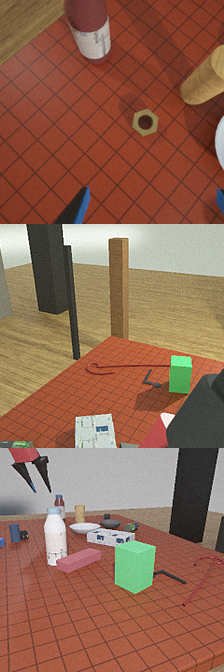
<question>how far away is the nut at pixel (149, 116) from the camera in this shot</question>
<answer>About 22.7 cm.</answer>
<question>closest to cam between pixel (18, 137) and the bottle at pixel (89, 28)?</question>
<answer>The bottle at pixel (89, 28).</answer>
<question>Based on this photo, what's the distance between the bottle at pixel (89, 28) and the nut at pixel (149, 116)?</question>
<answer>About 12.7 cm.</answer>
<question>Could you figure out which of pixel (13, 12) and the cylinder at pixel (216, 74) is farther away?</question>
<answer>Pixel (13, 12).</answer>
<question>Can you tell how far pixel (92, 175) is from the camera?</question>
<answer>About 22.8 cm.</answer>
